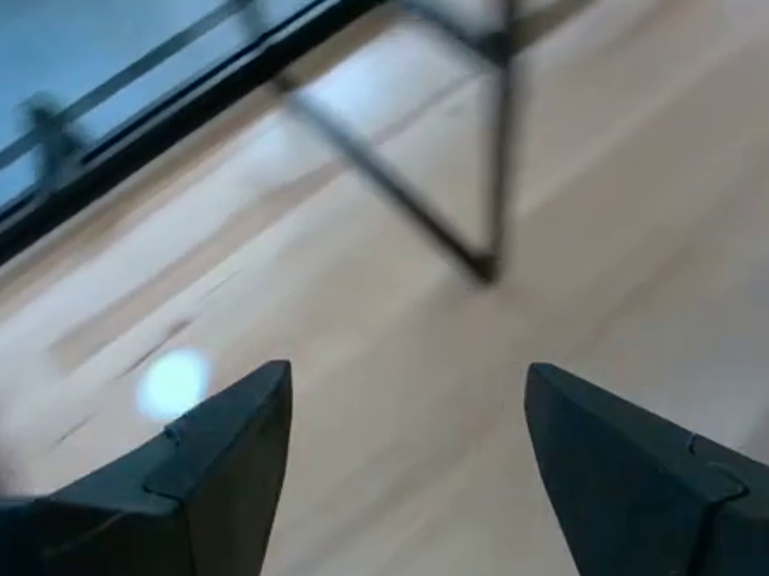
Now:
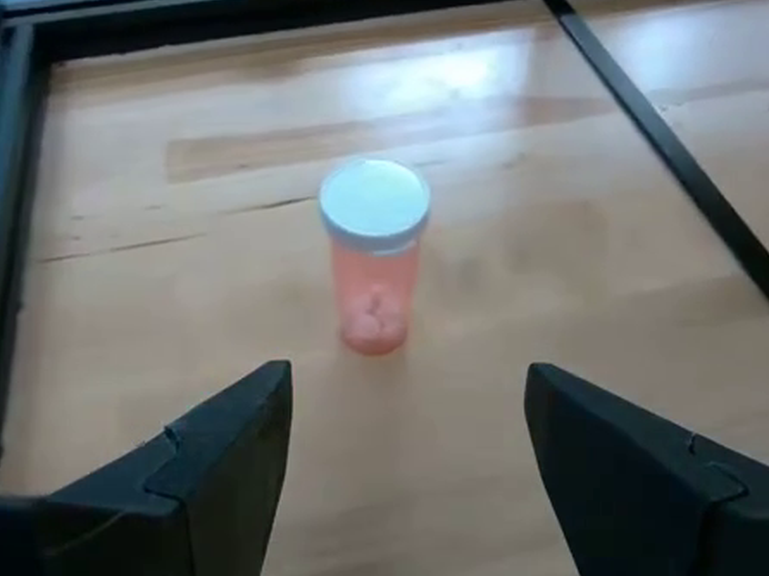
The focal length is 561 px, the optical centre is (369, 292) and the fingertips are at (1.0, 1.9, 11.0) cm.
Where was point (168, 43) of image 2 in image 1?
[10, 257]
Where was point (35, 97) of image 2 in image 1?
out of view
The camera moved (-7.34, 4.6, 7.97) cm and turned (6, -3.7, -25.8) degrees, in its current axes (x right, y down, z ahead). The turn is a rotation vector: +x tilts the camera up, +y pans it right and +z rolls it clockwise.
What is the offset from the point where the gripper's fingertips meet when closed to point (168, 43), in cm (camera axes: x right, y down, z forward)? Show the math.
Same point in image 1: (10, 257)
Lens distortion: small
With the camera's turn undone = (10, 257) rotated by (-6, 3.7, 25.8) degrees = (98, 177)
Parallax in y = 177 - 43 = 134 px
Pixels from centre = 177 - 292 = -115 px
Depth = (focal length * move down - pixels from centre * move ahead) / parallax = (561 * 4.6 - (-115) * 7.97) / 134 = (2580.6 - (-916.55)) / 134 = 3497.15 / 134 = 26.1 cm
Right of the camera ≈ -9.5 cm
Down from the camera ≈ -11.7 cm
Offset = (right, down, depth) - fingertips = (-9.5, -11.7, 26.1) - (1.0, 1.9, 11.0) = (-10.5, -13.6, 15.1) cm
Between the fingers? no
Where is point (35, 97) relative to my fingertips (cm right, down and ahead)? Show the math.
Same point in image 1: out of view, so can't triangulate
Depth by eye ≈ 23.1 cm
Right of the camera ≈ -13.9 cm
Down from the camera ≈ -8.1 cm
Offset = (right, down, depth) - fingertips = (-13.9, -8.1, 23.1) - (1.0, 1.9, 11.0) = (-14.9, -10.0, 12.1) cm
Between the fingers? no
